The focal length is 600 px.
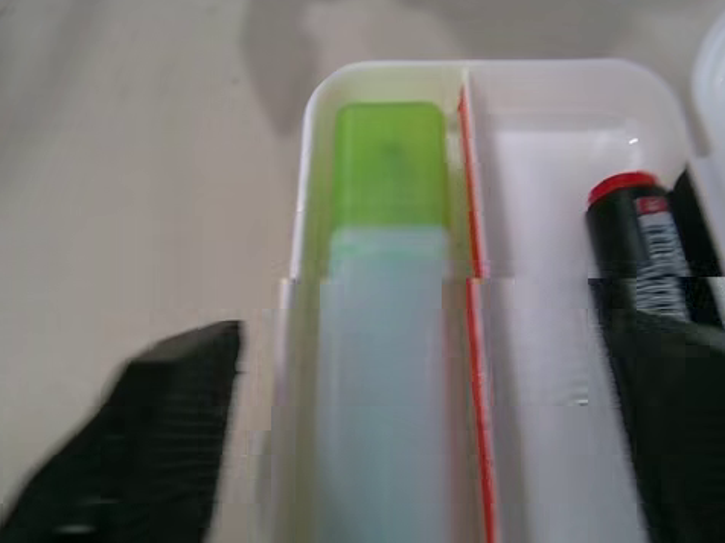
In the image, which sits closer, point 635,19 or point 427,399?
point 427,399

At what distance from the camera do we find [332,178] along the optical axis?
14.0 centimetres

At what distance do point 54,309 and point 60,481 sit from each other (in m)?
0.090

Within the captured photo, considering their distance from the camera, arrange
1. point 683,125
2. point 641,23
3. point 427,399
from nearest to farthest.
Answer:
point 427,399, point 683,125, point 641,23

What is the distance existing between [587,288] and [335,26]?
11.2cm

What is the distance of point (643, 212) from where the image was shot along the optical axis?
0.125 meters

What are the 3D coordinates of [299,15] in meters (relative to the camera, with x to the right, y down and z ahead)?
(-0.020, -0.080, 0.189)

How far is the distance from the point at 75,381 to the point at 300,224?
6.0cm

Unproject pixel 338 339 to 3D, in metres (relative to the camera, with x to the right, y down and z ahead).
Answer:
(-0.005, 0.014, 0.122)

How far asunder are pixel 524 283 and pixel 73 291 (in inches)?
4.15

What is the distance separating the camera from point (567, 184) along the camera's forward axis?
149 mm

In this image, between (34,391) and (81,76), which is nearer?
(34,391)

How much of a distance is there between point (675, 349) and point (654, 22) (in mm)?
140

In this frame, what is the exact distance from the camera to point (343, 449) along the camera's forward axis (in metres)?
0.111

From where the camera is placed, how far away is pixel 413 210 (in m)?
0.131

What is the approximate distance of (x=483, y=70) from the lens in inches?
6.03

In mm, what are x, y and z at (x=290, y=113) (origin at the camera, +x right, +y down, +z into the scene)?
(-20, -44, 169)

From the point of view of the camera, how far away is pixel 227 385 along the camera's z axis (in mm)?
95

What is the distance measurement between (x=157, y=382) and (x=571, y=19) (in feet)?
0.551

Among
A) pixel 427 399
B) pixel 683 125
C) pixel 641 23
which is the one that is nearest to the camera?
pixel 427 399

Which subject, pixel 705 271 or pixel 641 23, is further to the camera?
pixel 641 23

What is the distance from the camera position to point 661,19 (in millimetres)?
180

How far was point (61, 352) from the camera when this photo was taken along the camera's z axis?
0.448 feet
